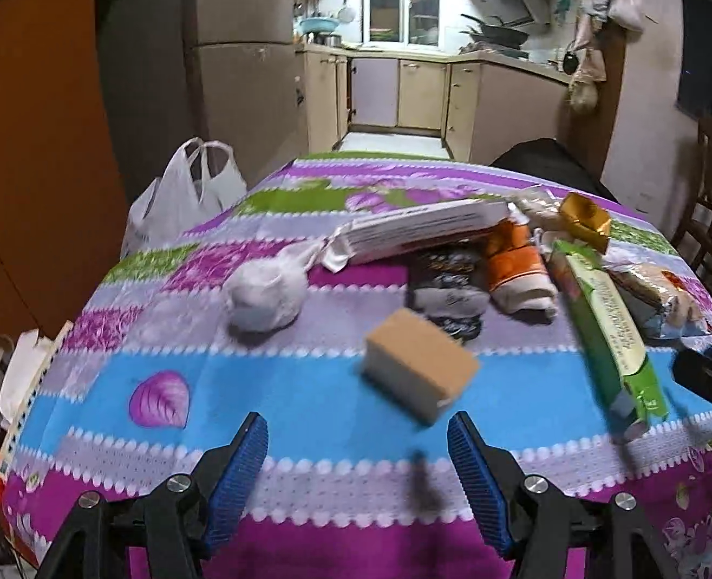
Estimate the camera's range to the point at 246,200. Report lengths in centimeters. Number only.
34.4
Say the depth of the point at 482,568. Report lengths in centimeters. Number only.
8.8
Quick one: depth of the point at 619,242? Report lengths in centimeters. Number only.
29.6
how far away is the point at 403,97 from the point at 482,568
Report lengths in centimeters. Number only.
320.0
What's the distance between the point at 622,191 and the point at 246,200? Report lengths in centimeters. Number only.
161.8
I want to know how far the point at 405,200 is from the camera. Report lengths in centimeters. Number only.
33.0
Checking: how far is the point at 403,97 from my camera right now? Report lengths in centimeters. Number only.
265.4
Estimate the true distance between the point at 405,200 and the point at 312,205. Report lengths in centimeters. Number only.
9.4
